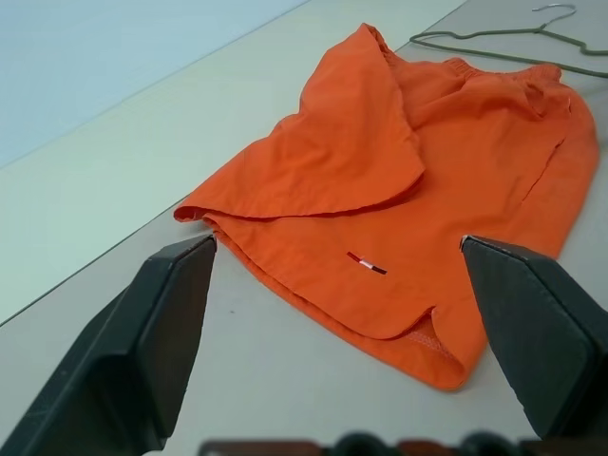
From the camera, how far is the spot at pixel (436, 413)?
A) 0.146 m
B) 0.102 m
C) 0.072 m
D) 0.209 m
D
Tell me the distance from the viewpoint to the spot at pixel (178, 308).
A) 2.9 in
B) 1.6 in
A
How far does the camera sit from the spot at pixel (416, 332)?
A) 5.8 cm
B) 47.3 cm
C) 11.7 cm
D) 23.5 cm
D
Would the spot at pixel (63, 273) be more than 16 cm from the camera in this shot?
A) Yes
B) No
A
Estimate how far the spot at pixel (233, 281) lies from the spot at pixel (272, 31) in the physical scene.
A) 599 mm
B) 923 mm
A
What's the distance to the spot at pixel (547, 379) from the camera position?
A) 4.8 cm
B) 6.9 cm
B
